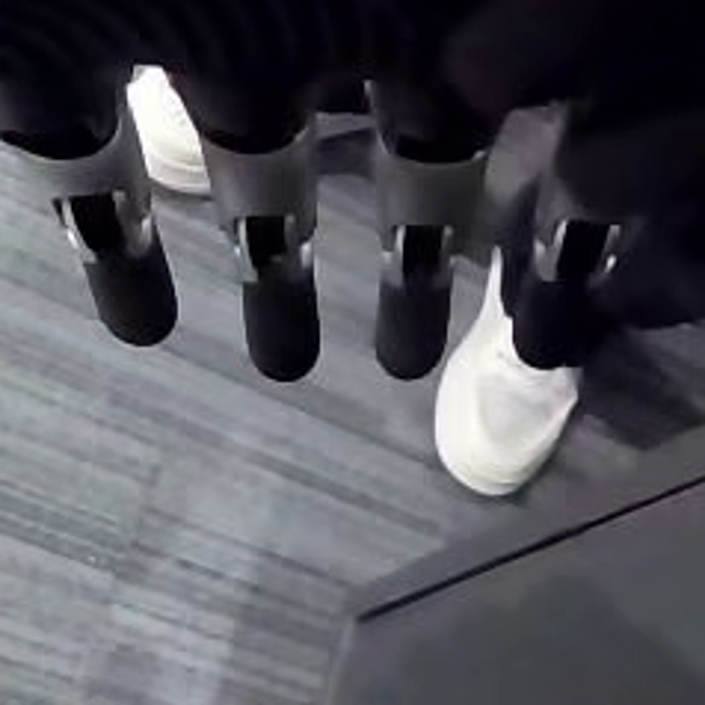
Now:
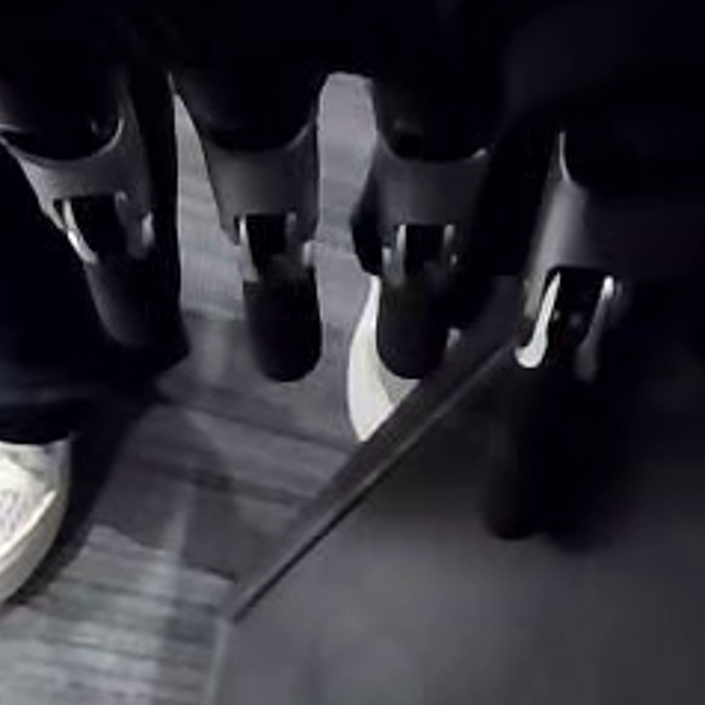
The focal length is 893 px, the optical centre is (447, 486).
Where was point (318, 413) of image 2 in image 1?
[408, 422]
